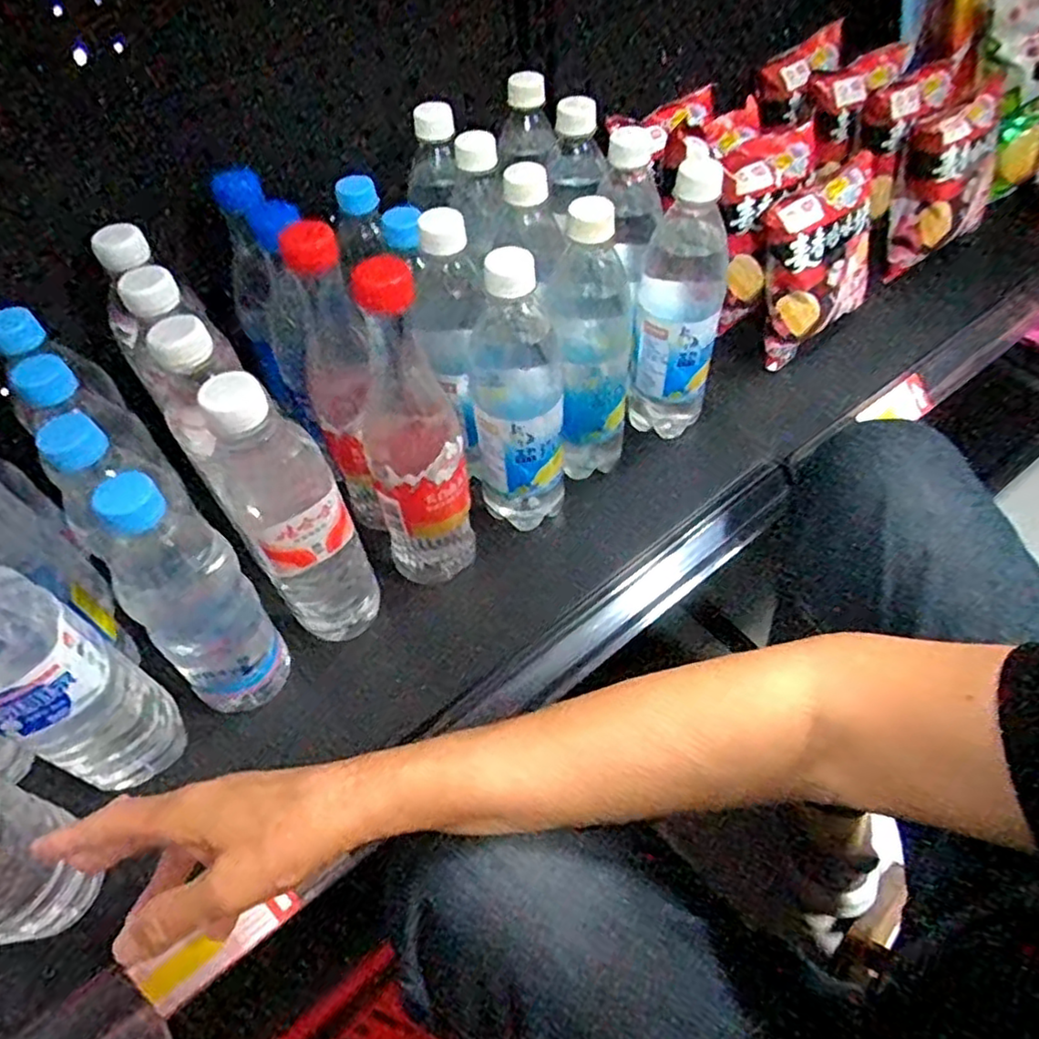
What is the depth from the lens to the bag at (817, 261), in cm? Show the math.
Edge pixels: (867, 152), (769, 371)
Actual size parallel to the image plane: about 22.3 cm
Size in the image = sqrt((867 - 769)^2 + (371 - 152)^2) = 240 px
Focal length: about 680 px
Distance = focal length * actual size / size in the image = 680 * 22.3 / 240 = 63.2 cm
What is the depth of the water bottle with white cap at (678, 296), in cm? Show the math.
Edge pixels: (705, 154), (660, 438)
Actual size parallel to the image plane: about 23.3 cm
Size in the image = sqrt((705 - 660)^2 + (438 - 154)^2) = 288 px
Distance = focal length * actual size / size in the image = 680 * 23.3 / 288 = 55.0 cm
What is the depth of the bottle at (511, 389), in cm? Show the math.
Edge pixels: (507, 246), (525, 532)
Actual size parallel to the image plane: about 20.9 cm
Size in the image = sqrt((525 - 507)^2 + (532 - 246)^2) = 287 px
Distance = focal length * actual size / size in the image = 680 * 20.9 / 287 = 49.5 cm
